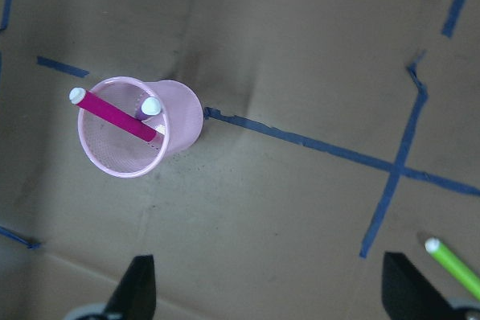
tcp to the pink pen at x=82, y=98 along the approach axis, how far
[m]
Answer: 0.158
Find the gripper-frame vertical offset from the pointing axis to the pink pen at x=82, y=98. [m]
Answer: 0.068 up
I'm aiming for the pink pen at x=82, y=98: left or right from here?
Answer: left
